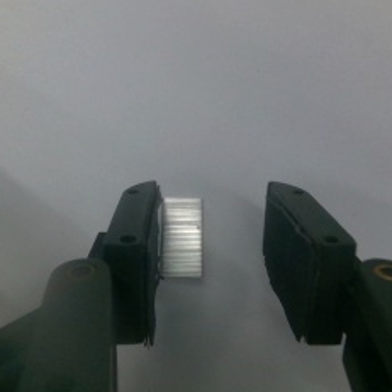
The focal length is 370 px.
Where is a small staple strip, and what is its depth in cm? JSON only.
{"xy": [182, 238], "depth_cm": 10.8}
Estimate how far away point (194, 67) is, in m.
0.134
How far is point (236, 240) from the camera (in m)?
0.117
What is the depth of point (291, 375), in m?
0.106
